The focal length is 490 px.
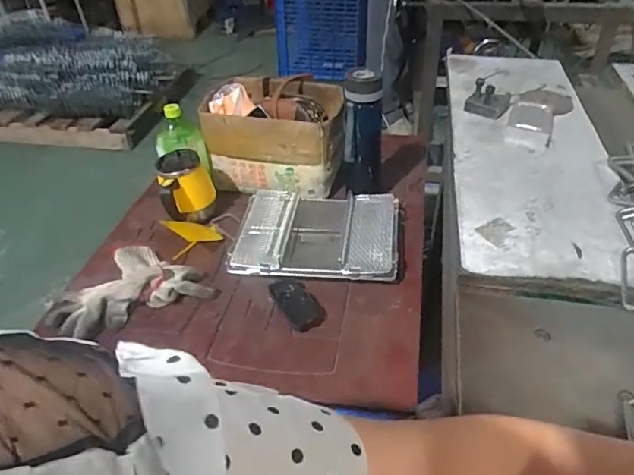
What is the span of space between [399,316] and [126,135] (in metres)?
2.260

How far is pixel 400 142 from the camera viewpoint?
1.326 metres

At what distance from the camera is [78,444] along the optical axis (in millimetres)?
222

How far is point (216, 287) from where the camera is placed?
0.916 m

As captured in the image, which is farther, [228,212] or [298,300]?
[228,212]

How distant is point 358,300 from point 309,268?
0.348 ft

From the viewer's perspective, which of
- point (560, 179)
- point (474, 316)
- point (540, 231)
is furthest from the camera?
point (560, 179)

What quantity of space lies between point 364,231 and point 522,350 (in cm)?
50.7

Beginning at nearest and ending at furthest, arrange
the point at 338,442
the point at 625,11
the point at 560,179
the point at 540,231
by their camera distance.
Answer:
the point at 338,442
the point at 540,231
the point at 560,179
the point at 625,11

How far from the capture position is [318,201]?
3.516 feet

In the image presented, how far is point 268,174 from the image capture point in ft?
3.597

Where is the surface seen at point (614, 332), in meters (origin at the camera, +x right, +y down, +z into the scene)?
(0.293, 0.094, 0.469)

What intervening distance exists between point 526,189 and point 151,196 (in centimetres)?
81.1

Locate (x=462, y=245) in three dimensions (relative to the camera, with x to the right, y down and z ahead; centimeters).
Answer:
(17.3, 1.0, 57.5)

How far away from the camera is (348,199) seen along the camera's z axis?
1.046 m

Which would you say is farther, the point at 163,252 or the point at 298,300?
the point at 163,252

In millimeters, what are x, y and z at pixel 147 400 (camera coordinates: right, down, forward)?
(-79, 76, 236)

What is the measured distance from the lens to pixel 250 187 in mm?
1126

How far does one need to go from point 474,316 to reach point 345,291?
1.358ft

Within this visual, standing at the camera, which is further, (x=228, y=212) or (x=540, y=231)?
(x=228, y=212)

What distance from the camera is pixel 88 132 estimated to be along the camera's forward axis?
8.813 feet

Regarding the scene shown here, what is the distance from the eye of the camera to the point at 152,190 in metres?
1.150

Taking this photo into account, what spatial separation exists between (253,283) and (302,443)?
0.641 meters
